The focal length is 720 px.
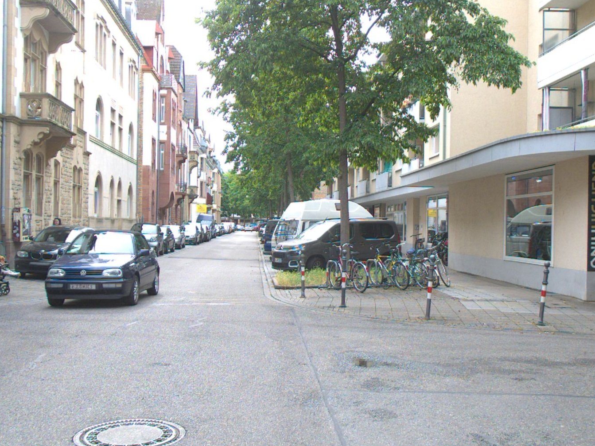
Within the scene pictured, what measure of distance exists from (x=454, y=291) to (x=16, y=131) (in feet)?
47.8

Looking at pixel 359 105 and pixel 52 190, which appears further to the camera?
pixel 52 190

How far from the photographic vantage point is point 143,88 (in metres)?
53.0

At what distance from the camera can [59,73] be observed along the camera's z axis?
94.1ft

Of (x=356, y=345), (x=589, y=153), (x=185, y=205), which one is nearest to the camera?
(x=356, y=345)

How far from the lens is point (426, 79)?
18.7m

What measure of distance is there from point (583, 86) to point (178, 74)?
170 feet

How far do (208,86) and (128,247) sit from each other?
6186mm

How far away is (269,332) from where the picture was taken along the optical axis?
9816 millimetres

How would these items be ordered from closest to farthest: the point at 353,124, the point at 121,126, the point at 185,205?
the point at 353,124, the point at 121,126, the point at 185,205

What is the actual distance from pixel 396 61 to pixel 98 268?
10602 millimetres

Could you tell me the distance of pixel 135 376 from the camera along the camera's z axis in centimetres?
686

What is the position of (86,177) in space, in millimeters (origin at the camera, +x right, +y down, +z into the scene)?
(-9758, -1998, 33079)

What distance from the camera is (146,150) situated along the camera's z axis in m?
53.1

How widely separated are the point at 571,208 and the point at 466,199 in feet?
26.5

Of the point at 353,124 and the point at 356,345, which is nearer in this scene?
the point at 356,345

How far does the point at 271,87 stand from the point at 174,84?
37646 mm

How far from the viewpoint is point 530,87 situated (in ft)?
100

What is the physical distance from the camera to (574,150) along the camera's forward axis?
1512 cm

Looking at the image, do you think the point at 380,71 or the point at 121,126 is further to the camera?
the point at 121,126

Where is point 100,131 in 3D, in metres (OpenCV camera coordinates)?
(-10.14, -4.47, 36.76)

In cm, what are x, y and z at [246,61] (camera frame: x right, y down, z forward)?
(-132, -405, 1883)

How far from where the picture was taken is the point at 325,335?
9.69 metres
